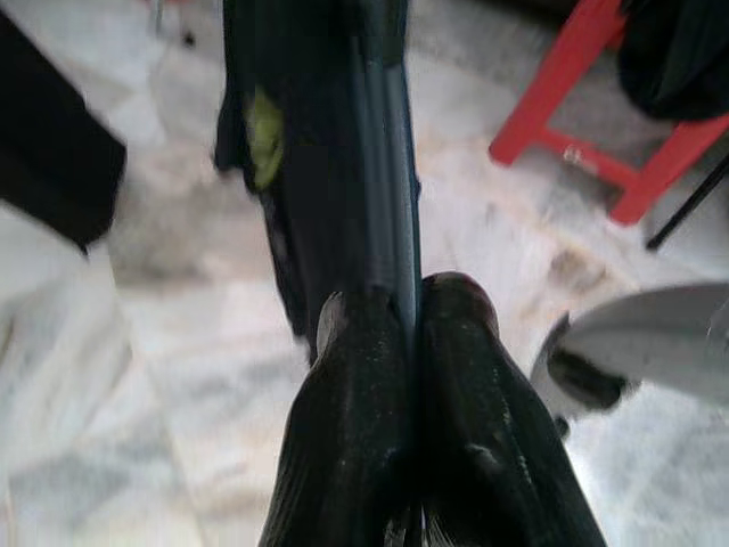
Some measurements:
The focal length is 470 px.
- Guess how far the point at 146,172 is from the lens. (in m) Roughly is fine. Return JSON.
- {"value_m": 0.94}
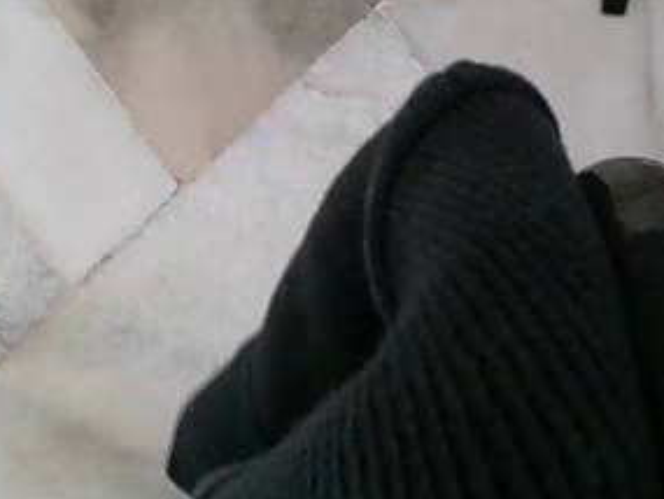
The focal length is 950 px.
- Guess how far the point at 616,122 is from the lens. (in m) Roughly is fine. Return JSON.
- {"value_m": 0.76}
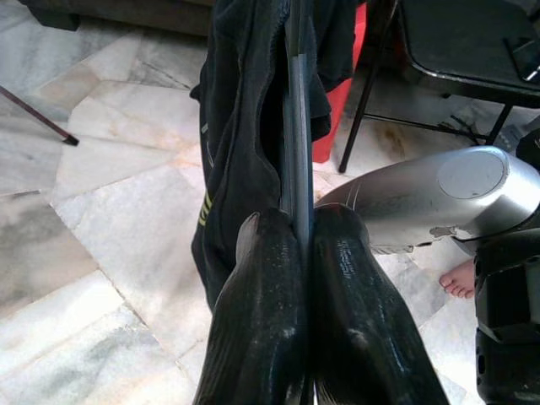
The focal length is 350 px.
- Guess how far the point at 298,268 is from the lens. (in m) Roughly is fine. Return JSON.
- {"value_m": 0.07}
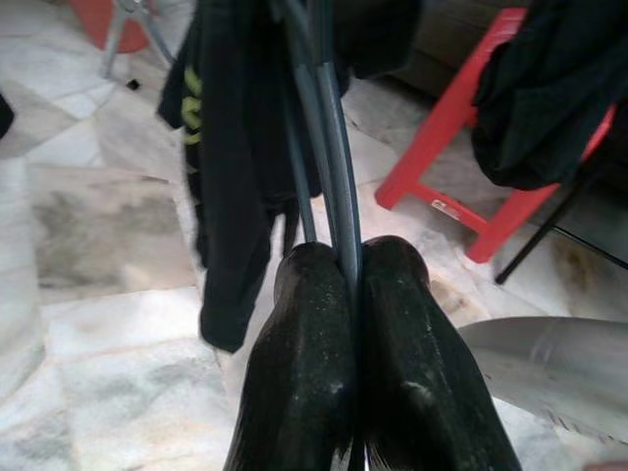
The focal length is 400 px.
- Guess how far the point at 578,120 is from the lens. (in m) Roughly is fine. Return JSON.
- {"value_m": 0.58}
